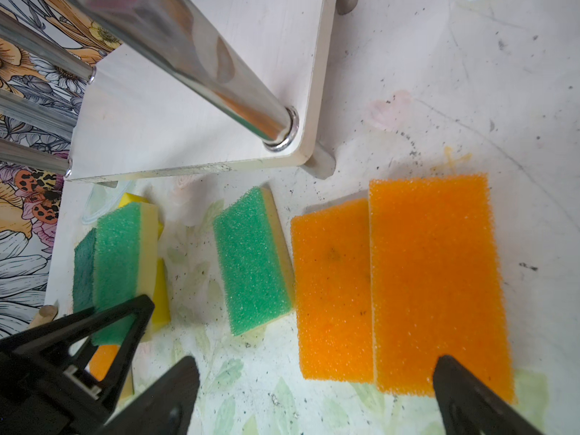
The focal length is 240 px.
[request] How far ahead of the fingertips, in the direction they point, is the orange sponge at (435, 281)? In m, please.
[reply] Around 0.048 meters to go.
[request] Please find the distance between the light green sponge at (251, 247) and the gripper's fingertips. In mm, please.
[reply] Around 148 millimeters, I'd say.
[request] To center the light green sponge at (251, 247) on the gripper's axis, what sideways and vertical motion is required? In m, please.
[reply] It's 0.058 meters left and 0.027 meters down.
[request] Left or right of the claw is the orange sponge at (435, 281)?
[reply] From what I can see, right.
